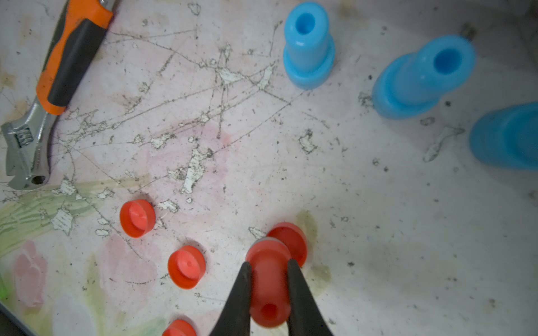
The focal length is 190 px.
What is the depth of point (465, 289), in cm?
9.7
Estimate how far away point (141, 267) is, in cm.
15.1
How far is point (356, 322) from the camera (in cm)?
11.2
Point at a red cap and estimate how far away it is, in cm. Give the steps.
Pixel: (185, 260)
Opposite edges: (174, 282), (198, 250)
Apparent span = √((198 − 174)² + (282 − 250)²) = 40 px
Actual span ≈ 3.0 cm
Distance = focal length × actual span ÷ apparent span = 190 × 3.0 ÷ 40 = 14.2 cm
